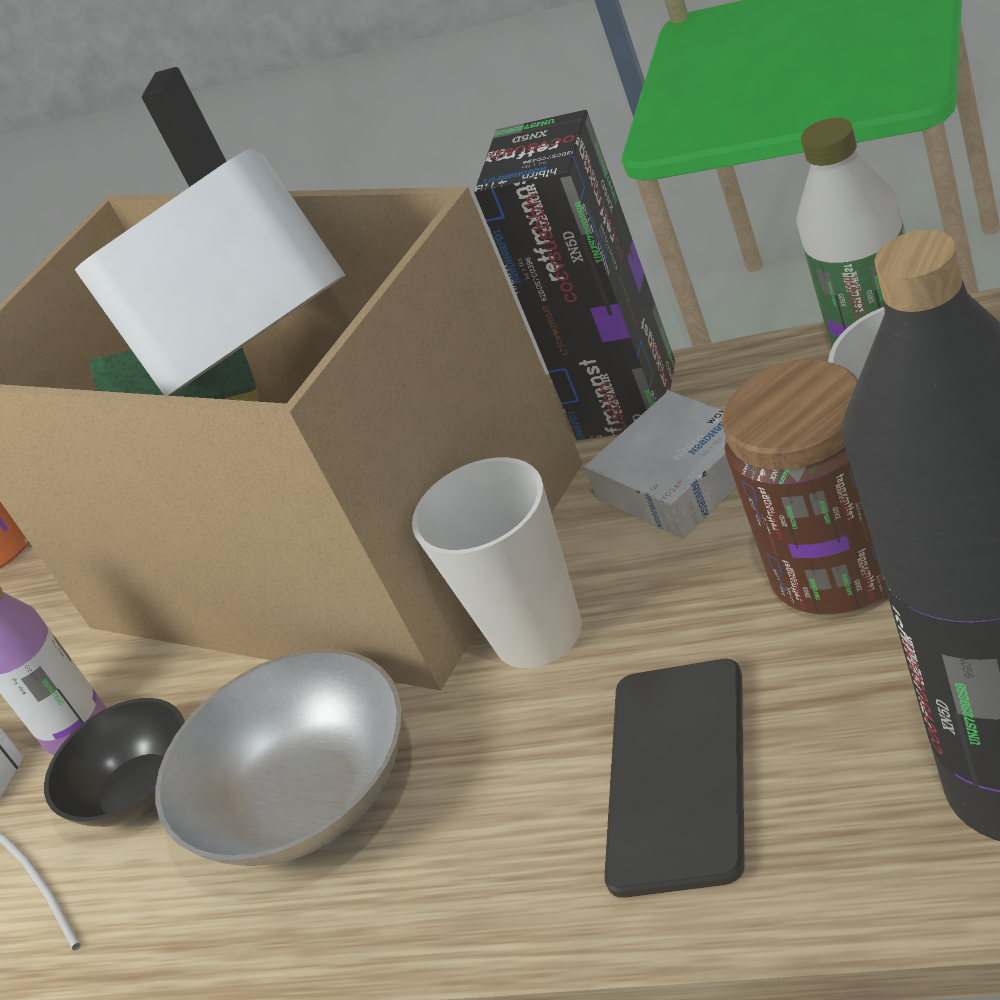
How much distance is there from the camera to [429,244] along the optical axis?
0.969 m

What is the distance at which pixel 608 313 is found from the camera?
107.0 centimetres

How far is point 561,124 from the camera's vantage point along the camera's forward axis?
1.050 meters

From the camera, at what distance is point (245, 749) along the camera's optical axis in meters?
1.015

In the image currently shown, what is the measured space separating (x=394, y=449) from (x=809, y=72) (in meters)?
1.513

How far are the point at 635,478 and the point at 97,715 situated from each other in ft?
1.195

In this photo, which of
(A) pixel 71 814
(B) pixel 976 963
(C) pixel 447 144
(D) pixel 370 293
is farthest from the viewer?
(C) pixel 447 144

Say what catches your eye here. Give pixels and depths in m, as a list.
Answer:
- bowl (281, 758): 1.012 m
- bottle (938, 504): 0.667 m

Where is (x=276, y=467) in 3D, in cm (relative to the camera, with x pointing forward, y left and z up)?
(92.4, 12.1, 1.8)

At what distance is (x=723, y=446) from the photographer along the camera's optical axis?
3.428ft

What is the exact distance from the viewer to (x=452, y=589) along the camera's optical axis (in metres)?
0.974

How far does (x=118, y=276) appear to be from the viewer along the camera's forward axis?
0.961 m

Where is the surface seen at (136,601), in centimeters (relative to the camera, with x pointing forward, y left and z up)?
(111.8, 23.8, -6.7)

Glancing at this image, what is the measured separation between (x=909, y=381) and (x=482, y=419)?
40.9cm

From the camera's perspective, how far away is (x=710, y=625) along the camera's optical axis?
97.8 cm

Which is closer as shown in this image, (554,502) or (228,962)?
(228,962)

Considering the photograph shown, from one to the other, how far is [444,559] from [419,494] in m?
0.056

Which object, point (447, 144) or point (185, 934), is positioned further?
point (447, 144)
